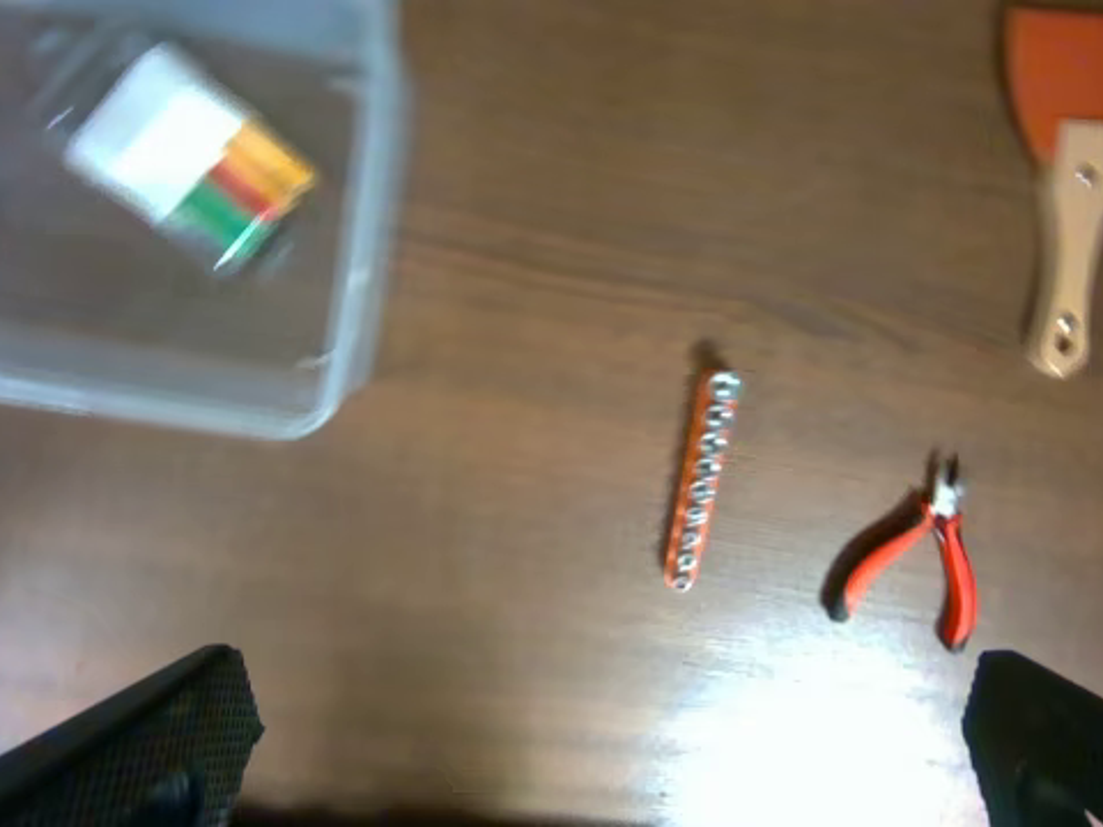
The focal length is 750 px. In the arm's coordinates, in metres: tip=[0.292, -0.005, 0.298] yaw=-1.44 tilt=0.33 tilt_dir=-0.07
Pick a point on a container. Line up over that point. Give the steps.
Container: pixel (49, 308)
Where the gripper would land: (566, 415)
Offset right in the image ≈ -0.268 m
Offset up in the image ≈ 0.054 m
Image right, in the arm's axes = (cos(yaw), sin(yaw)) = (cos(-1.44), sin(-1.44)) = (0.130, -0.991)
Image up, in the arm's axes = (-sin(yaw), cos(yaw)) = (0.991, 0.130)
Move = offset right × image right + offset up × image up = -0.268 × (0.130, -0.991) + 0.054 × (0.991, 0.130) = (0.019, 0.273) m
Target = tip + move = (0.292, -0.005) + (0.019, 0.273) = (0.311, 0.268) m
Length of the move = √(0.019² + 0.273²) = 0.274 m
Lined up before the move (within 0.02 m)? 0.274 ≥ 0.02, so no
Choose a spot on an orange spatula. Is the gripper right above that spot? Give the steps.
Orange spatula: pixel (1097, 65)
Where the gripper would land: (566, 415)
Offset right in the image ≈ 0.273 m
Offset up in the image ≈ 0.184 m
Image right, in the arm's axes = (cos(yaw), sin(yaw)) = (cos(-1.44), sin(-1.44)) = (0.130, -0.991)
Image up, in the arm's axes = (-sin(yaw), cos(yaw)) = (0.991, 0.130)
Move = offset right × image right + offset up × image up = 0.273 × (0.130, -0.991) + 0.184 × (0.991, 0.130) = (0.218, -0.247) m
Target = tip + move = (0.292, -0.005) + (0.218, -0.247) = (0.510, -0.252) m
Length of the move = √(0.218² + (-0.247)²) = 0.329 m
Lined up (within 0.02 m)? 0.329 ≥ 0.02, so no
